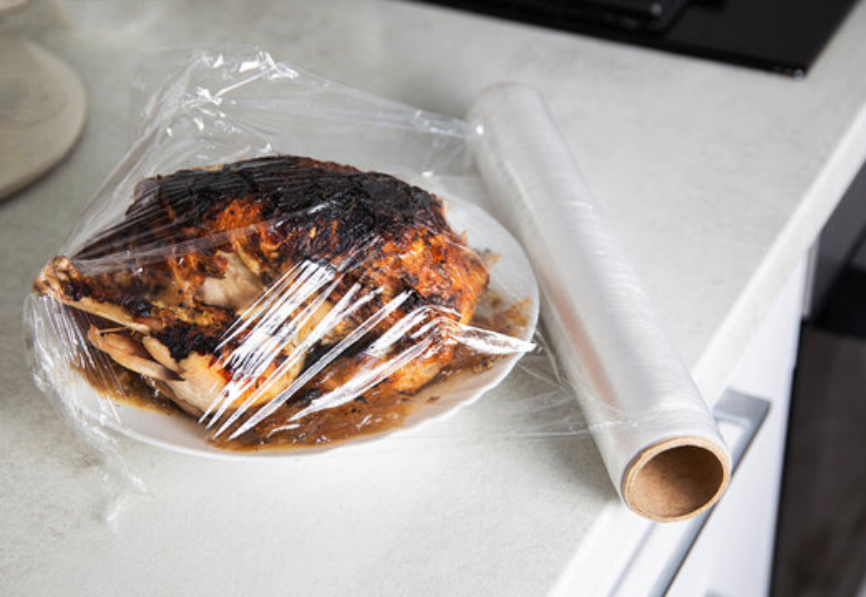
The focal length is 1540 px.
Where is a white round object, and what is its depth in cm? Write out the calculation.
Position in the image: (448, 393)
Endpoints: (130, 436), (535, 291)
Span in the image = √((535 - 130)² + (436 - 291)²) = 430 px
Actual span ≈ 18.4 cm
Distance from the camera = focal length · actual span / span in the image = 1540 · 18.4 / 430 = 65.9 cm
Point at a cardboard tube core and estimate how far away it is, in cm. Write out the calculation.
Position in the image: (676, 478)
Endpoints: (624, 496), (729, 461)
Span in the image = √((729 - 624)² + (496 - 461)²) = 111 px
Actual span ≈ 4.7 cm
Distance from the camera = focal length · actual span / span in the image = 1540 · 4.7 / 111 = 65.2 cm
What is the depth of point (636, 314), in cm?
67.5
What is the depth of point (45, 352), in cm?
66.2
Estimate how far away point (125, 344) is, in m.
0.651
